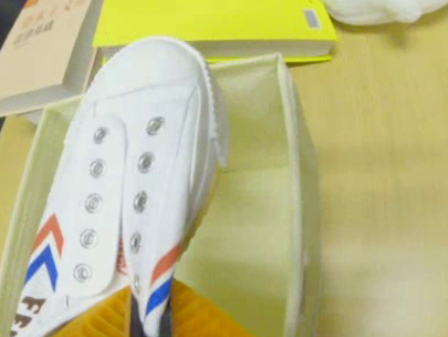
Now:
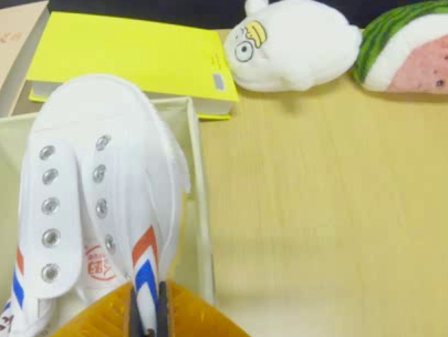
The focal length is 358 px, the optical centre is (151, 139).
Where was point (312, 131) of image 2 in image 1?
[425, 71]
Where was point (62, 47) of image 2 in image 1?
[130, 5]
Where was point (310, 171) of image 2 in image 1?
[427, 120]
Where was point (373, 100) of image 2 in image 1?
out of view
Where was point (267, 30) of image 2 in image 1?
out of view
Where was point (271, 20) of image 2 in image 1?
out of view
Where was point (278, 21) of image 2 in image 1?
out of view
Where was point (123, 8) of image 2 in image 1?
out of view
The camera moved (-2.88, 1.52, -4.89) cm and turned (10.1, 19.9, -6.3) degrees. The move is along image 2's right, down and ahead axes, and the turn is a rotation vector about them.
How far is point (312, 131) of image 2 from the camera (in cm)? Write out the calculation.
Same point in image 1: (425, 71)
Lens distortion: too large to triangulate
Estimated depth ≈ 43.4 cm
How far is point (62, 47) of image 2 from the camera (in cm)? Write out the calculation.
Same point in image 1: (130, 5)
Lens distortion: too large to triangulate
Estimated depth ≈ 44.7 cm
